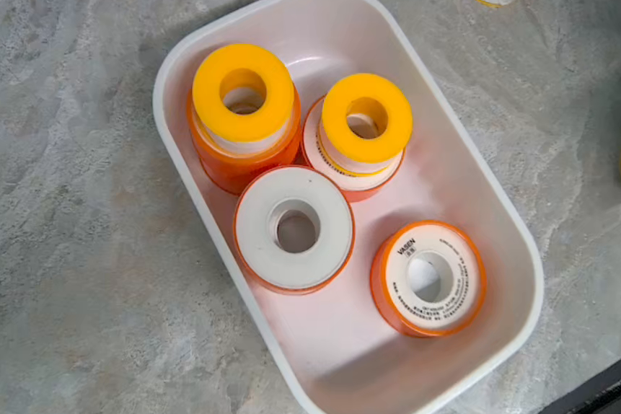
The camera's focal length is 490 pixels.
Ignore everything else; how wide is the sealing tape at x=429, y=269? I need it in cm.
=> 7.5 centimetres.
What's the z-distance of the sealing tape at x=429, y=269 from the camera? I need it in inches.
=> 13.2 inches.
